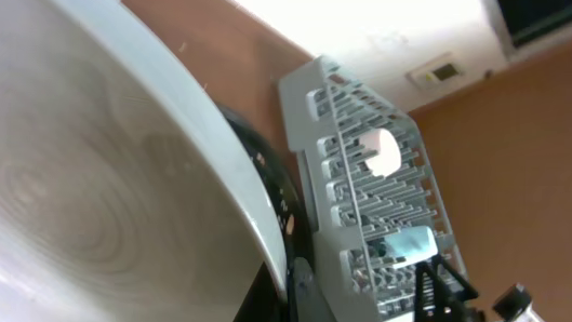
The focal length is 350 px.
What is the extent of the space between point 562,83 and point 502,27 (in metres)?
0.234

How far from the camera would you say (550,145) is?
890 millimetres

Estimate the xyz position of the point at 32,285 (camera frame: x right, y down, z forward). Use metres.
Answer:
(-0.108, 0.053, 0.150)

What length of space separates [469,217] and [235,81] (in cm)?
77.0

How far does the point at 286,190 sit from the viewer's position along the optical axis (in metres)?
0.579

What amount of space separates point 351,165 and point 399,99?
1.550 ft

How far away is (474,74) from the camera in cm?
103.9

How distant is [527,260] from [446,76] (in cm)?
54.2

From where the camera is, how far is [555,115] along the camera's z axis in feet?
2.955

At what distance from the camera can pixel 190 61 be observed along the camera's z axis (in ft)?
1.723

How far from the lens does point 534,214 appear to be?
34.61 inches

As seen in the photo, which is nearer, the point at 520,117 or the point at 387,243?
the point at 387,243

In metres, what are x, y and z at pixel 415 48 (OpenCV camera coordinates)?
(0.334, -0.292, 0.894)

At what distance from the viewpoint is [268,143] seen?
0.587m

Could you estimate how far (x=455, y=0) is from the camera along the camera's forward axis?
2.497ft

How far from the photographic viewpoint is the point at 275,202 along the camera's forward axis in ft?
1.812

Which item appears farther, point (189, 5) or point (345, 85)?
point (345, 85)

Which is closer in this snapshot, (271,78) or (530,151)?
(271,78)

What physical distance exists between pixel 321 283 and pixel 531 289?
0.637 meters

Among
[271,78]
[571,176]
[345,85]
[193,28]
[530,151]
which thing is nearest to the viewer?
[193,28]

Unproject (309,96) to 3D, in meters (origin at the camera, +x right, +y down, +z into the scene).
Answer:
(0.043, -0.118, 0.642)

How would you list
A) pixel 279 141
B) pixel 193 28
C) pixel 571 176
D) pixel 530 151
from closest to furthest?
pixel 193 28
pixel 279 141
pixel 571 176
pixel 530 151

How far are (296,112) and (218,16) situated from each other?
22.0cm
